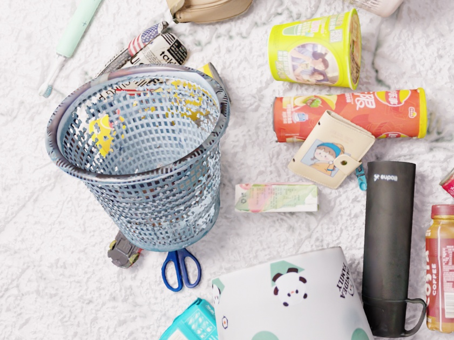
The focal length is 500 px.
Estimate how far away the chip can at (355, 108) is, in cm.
71.9
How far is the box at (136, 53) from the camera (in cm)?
79.2
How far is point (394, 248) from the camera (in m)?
0.668
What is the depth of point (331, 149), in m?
0.697
